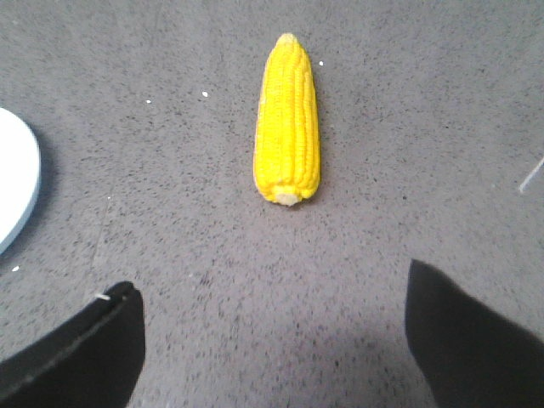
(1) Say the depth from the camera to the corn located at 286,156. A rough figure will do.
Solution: Approx. 31 centimeters.
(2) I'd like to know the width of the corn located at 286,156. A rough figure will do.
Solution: Approx. 5 centimeters.
